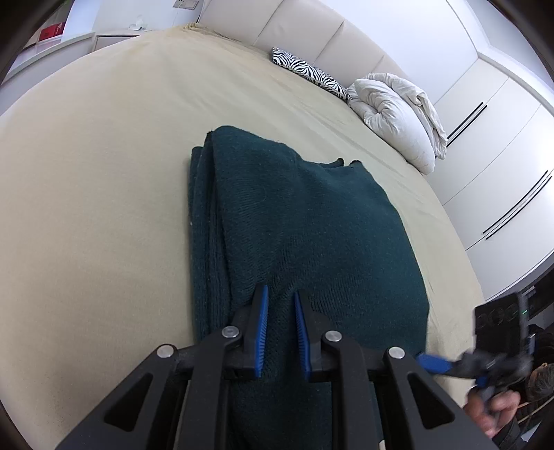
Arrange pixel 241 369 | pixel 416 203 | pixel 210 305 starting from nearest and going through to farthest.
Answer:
pixel 241 369 → pixel 210 305 → pixel 416 203

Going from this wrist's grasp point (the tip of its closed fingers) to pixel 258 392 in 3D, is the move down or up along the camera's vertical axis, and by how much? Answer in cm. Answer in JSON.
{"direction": "down", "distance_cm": 4.0}

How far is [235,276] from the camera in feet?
0.343

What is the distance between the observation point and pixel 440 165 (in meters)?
1.558

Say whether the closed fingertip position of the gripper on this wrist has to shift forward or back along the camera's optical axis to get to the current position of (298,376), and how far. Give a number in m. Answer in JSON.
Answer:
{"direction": "back", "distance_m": 0.036}

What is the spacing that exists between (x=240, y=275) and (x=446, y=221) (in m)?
1.059

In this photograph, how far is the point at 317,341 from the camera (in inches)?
2.87

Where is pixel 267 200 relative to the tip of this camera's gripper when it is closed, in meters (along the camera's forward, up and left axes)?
(0.002, 0.059, 0.006)

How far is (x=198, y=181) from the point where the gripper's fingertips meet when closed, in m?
0.092

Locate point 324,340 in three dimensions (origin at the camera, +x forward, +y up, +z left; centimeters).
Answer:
(7.1, -3.8, -1.8)

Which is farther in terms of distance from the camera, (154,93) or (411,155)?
(411,155)

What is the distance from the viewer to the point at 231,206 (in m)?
0.121

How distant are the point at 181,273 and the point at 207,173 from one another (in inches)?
2.84

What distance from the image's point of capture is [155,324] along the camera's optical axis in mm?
86

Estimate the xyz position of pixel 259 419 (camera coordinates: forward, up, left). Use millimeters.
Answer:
(76, -90, 9)

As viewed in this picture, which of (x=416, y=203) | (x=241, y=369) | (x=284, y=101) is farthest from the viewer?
(x=416, y=203)

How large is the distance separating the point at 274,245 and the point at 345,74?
1.733 metres

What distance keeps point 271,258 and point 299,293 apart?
0.95 inches

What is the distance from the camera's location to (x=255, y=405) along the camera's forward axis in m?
0.079

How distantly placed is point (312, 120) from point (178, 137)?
31.4cm

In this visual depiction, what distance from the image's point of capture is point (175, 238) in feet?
0.382

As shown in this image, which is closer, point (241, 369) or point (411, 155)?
point (241, 369)

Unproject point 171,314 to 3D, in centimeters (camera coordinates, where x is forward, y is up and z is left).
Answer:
(9.4, -3.9, 5.4)

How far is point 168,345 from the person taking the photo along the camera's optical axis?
0.210 ft

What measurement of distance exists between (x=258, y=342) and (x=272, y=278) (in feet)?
0.137

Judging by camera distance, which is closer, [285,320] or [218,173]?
[285,320]

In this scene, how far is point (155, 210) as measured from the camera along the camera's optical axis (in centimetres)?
11.7
